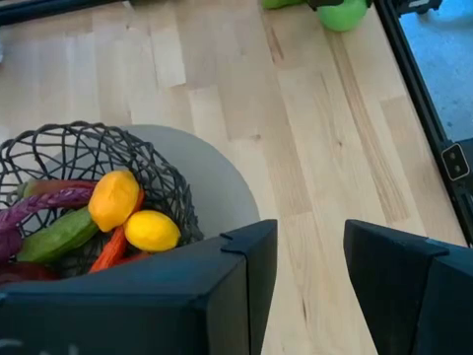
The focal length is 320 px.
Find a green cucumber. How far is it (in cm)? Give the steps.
Location: (59, 237)
Opposite edges: (48, 227), (63, 254)
Span in pixels = sqrt((63 - 48)**2 + (254 - 227)**2) = 31 px
Real span ~ 3.9 cm
Distance = focal length * real span / span in pixels = 320 * 3.9 / 31 = 40.3 cm
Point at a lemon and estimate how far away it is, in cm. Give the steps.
Location: (151, 232)
Opposite edges: (124, 231), (179, 231)
Span in pixels = 179 - 124 = 55 px
Real span ~ 6.4 cm
Distance = focal length * real span / span in pixels = 320 * 6.4 / 55 = 37.2 cm
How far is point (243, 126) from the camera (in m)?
0.476
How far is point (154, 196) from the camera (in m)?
0.445
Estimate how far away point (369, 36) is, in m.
0.512
